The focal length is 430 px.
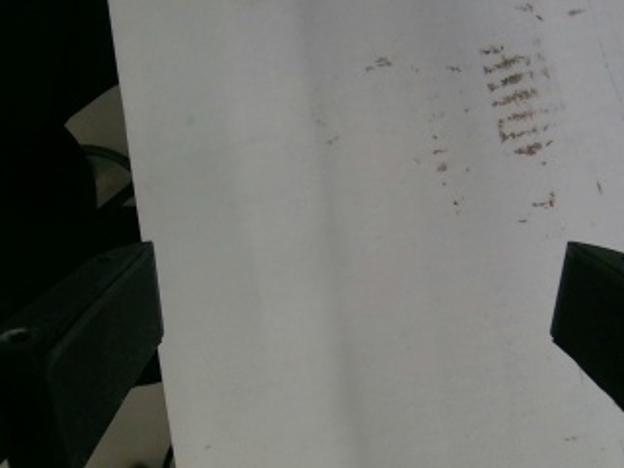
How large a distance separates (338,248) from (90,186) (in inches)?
17.02

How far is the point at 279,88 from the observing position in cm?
26.1

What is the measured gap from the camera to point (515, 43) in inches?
10.27

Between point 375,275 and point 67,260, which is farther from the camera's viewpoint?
point 67,260

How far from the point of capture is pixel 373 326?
24.5 cm

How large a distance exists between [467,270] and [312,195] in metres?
0.101

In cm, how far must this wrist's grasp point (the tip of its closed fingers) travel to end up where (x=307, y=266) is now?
13.9

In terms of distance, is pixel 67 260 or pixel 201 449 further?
pixel 67 260

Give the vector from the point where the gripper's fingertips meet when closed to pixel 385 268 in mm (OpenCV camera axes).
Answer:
(33, 14, 136)

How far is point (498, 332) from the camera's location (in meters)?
0.244

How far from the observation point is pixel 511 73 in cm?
25.9

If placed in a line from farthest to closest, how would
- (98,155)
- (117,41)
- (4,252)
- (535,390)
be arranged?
(98,155) > (4,252) > (117,41) > (535,390)

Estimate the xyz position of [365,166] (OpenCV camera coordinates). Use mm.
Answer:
(32, -40, 255)

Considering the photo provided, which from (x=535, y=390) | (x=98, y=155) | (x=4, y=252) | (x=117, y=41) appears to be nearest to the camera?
(x=535, y=390)

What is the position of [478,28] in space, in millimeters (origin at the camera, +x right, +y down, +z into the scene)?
(104, -129, 262)

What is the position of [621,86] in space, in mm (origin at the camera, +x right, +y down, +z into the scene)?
(191, -91, 257)

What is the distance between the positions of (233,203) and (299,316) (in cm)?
7.8

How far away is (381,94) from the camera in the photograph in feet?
0.850

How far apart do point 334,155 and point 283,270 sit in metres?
0.075

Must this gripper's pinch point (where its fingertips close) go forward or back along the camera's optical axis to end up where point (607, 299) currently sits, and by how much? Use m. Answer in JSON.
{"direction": "back", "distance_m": 0.034}

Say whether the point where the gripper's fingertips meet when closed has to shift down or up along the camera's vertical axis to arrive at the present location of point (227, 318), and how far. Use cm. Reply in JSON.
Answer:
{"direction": "down", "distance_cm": 4.3}

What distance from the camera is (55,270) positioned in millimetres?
389

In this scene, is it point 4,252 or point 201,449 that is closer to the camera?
point 201,449

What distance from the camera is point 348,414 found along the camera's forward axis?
241 millimetres

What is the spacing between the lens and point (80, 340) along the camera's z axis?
6.5cm

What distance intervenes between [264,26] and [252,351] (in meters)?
0.199

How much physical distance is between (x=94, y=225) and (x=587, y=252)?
435 mm
